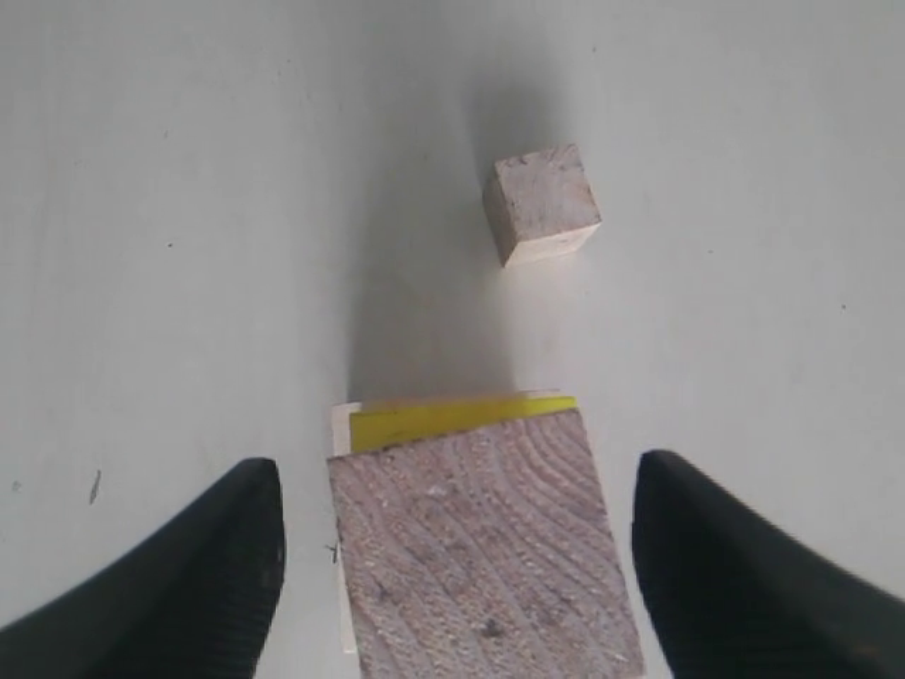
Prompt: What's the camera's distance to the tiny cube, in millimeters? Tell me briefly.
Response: I'd estimate 303 millimeters.

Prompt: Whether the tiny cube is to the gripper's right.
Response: yes

